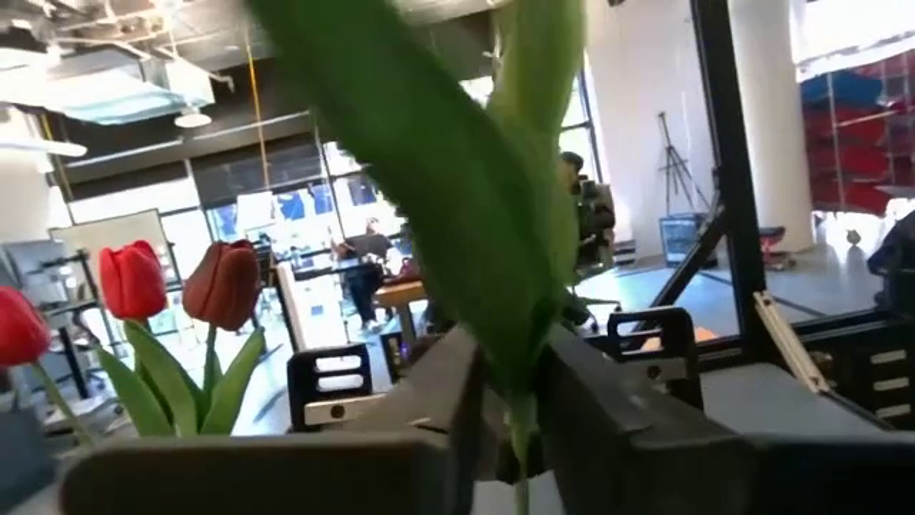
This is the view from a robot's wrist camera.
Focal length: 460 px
If this image were displayed mirrored, would the leaf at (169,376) show up on the right or left half?
A. right B. left
Answer: A
Which border of the image, right or left, is farther from the leaf?
A. right B. left
Answer: A
